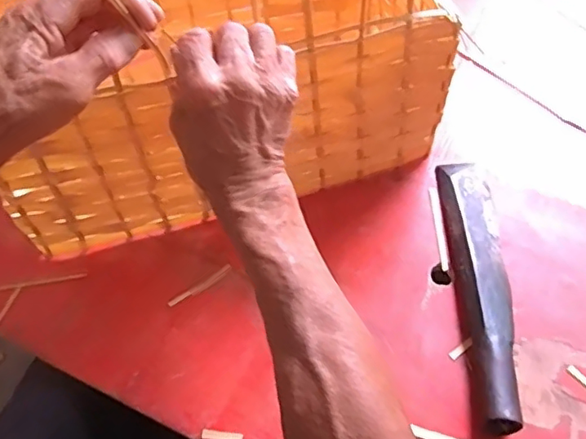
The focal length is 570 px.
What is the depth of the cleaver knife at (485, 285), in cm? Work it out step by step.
Opposite edges: (461, 164), (505, 436)
Actual size across the view ≈ 25.6 cm
Size in pixels = √((505 - 461)² + (436 - 164)²) = 276 px
Depth = focal length × actual size / size in pixels = 570 × 25.6 / 276 = 52.9 cm
